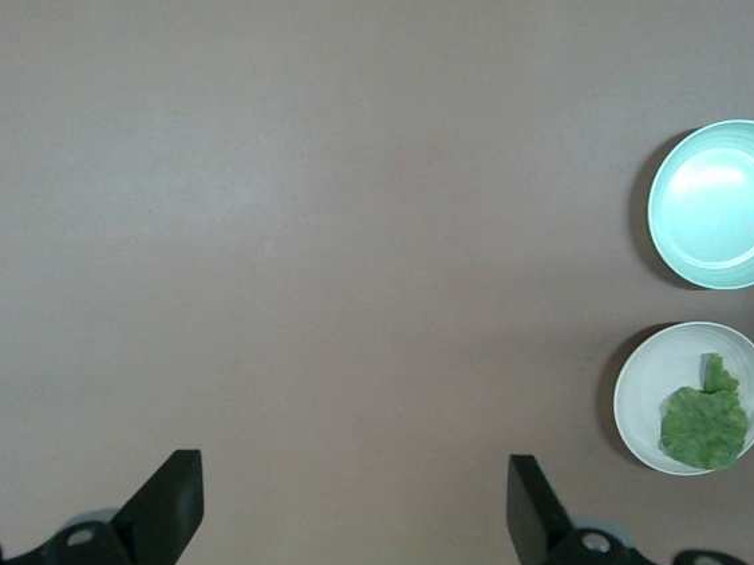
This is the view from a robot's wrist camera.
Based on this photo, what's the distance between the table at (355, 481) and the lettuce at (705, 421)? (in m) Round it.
0.45 meters
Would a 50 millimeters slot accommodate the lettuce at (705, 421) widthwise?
no
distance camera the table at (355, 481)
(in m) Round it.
0.67 meters
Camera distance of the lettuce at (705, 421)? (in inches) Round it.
25 inches
